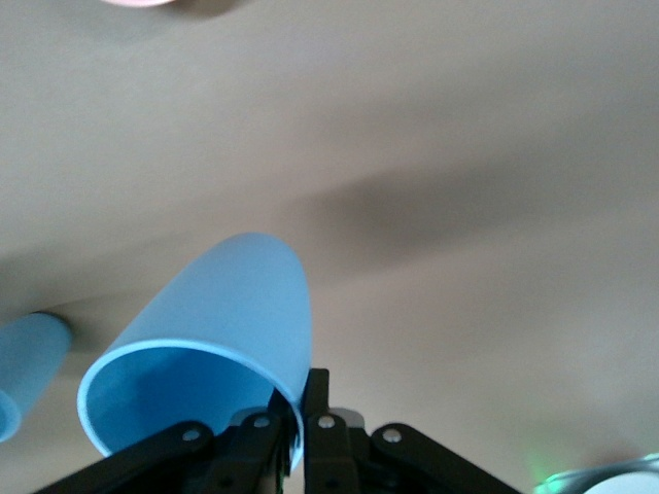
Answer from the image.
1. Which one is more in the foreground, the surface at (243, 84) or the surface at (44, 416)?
the surface at (243, 84)
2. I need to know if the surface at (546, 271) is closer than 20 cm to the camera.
nope
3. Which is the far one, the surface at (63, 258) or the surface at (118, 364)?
the surface at (63, 258)
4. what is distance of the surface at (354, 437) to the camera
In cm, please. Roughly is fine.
12 cm
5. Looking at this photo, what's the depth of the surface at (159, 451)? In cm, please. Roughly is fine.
10 cm
